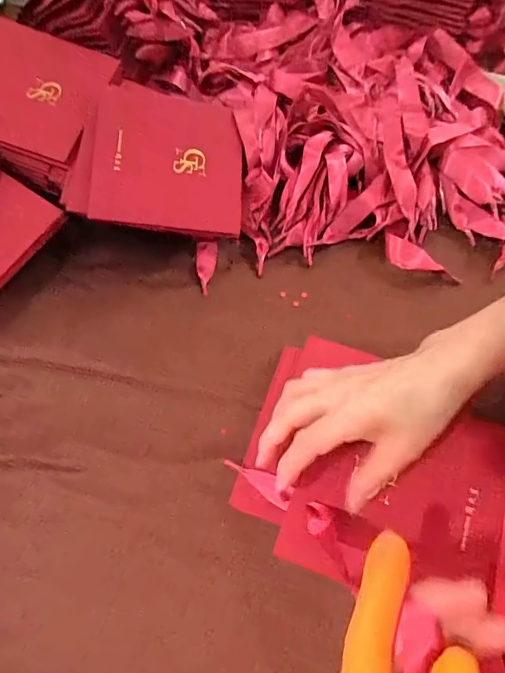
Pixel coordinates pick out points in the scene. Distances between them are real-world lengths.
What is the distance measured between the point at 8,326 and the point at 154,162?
21.1 centimetres

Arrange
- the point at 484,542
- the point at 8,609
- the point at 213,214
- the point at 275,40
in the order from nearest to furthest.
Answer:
the point at 484,542 → the point at 8,609 → the point at 213,214 → the point at 275,40

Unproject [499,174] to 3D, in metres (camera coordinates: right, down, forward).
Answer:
(0.241, -0.159, 0.441)

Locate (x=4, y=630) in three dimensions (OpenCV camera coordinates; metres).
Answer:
(-0.189, 0.223, 0.342)

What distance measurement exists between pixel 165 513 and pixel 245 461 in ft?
0.256

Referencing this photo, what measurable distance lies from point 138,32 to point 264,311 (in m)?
0.352

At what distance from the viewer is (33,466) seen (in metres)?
0.380

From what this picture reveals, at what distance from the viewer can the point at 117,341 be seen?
1.386 feet

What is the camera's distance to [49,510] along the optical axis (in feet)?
1.215

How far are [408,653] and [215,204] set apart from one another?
37.2 centimetres

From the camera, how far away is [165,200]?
42.5 cm

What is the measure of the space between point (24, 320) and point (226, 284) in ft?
0.652

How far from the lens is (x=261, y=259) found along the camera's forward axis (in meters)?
0.442

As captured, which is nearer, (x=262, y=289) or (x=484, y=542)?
(x=484, y=542)

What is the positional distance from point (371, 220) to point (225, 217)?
0.145 metres

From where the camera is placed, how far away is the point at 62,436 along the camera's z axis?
39.1cm

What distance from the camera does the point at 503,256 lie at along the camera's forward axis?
42.1 centimetres

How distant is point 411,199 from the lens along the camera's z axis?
438 millimetres

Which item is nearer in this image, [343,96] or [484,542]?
[484,542]

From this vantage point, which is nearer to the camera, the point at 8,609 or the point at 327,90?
the point at 8,609

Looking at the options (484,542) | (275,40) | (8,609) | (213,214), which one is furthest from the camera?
(275,40)

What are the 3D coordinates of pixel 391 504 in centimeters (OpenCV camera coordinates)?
(9.8, 11.8, 31.6)

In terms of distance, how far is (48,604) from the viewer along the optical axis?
347 millimetres
